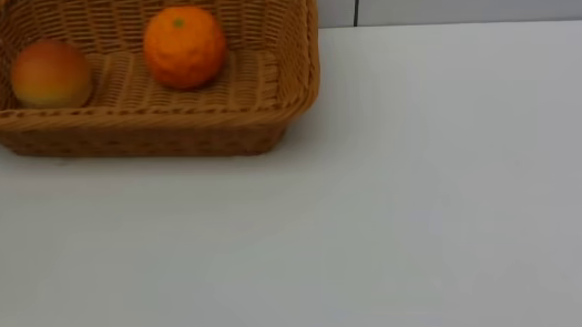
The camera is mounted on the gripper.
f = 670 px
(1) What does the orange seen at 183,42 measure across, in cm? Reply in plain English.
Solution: For the orange seen at 183,42, the width is 6.9cm.
